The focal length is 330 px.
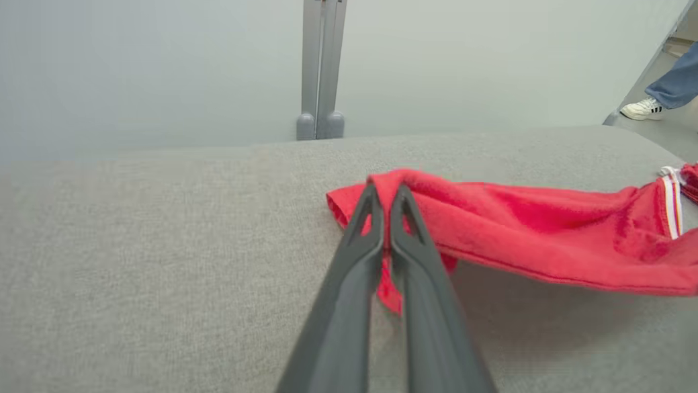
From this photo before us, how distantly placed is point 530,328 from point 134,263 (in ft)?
1.047

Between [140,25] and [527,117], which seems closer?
[140,25]

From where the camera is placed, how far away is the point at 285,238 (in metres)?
0.299

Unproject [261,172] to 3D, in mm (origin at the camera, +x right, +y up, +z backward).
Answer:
(-94, 26, -365)

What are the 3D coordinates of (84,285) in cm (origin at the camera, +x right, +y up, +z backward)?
(-19.3, -6.5, -25.3)

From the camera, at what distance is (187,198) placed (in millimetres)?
327

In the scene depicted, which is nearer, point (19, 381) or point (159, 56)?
point (19, 381)

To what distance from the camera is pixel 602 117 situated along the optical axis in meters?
0.993

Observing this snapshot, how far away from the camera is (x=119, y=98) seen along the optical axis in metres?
0.600

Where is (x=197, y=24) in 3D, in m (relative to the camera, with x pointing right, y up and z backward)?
(-0.254, 0.290, -0.551)

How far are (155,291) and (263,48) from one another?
49.2cm

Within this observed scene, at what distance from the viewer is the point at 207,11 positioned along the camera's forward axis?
54.1cm

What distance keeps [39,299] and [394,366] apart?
0.254 metres

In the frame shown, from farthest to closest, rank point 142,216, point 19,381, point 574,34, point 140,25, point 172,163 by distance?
point 574,34
point 140,25
point 172,163
point 142,216
point 19,381

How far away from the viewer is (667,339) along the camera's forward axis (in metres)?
0.264

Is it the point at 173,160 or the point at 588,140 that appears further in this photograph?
the point at 588,140

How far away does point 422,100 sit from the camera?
2.525 feet

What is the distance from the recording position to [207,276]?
0.266 metres

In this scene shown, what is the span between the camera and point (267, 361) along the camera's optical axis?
225 millimetres

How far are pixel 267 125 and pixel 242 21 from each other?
21.3 cm

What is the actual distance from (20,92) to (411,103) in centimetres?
72.9

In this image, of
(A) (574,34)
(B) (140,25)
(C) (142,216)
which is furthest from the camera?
(A) (574,34)

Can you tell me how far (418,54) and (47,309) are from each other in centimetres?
69.3
